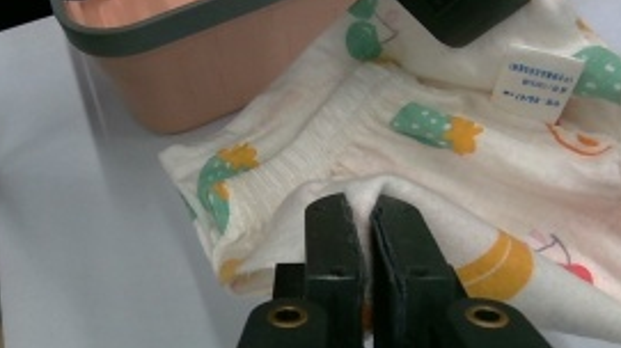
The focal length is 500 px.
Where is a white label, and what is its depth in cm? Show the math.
Location: (539, 72)
Edges: (503, 73), (569, 93)
Apparent size = sqrt((569 - 503)^2 + (93 - 73)^2) = 69 px
Physical size ≈ 1.7 cm
Distance from the camera = focal length * physical size / apparent size = 500 * 1.7 / 69 = 12.3 cm
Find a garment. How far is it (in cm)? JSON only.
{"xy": [571, 232], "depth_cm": 11.8}
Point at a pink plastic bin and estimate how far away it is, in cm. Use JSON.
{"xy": [193, 33], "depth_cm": 24.8}
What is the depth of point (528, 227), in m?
0.12
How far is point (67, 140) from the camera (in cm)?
32.2
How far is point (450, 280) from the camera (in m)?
0.07
